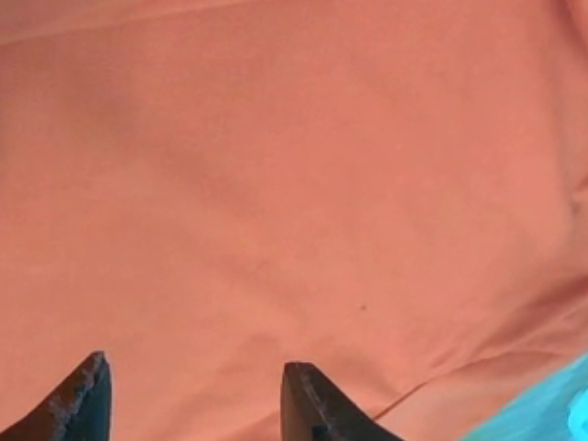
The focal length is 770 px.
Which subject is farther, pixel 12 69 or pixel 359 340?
pixel 359 340

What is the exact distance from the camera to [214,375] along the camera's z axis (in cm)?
27.1

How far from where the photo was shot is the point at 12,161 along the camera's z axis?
17.0 centimetres

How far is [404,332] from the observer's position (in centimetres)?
33.5

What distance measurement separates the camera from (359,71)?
0.221 meters

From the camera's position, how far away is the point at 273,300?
0.869 feet

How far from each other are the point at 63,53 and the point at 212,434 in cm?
17.7

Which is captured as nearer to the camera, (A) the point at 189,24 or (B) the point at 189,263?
(A) the point at 189,24

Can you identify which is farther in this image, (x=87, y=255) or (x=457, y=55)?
(x=457, y=55)

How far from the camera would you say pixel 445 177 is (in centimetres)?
27.9

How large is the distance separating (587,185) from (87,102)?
240mm

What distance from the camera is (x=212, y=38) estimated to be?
0.603ft

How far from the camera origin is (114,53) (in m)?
0.170

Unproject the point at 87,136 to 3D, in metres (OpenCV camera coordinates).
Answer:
(-0.049, -0.020, 0.179)

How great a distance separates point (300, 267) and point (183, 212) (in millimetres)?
62

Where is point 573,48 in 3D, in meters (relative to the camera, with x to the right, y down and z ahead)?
(0.094, -0.058, 0.275)

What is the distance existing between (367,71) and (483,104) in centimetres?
5.9

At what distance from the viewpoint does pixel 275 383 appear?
0.982 feet

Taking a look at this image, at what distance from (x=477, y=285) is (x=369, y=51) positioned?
161 mm

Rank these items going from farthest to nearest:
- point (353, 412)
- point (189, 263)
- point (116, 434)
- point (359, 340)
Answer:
point (359, 340) → point (116, 434) → point (189, 263) → point (353, 412)

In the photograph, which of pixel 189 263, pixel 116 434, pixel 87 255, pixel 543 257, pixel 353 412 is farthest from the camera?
pixel 543 257

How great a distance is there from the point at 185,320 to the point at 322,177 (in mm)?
62

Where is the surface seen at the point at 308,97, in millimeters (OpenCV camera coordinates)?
(3, -33, 215)
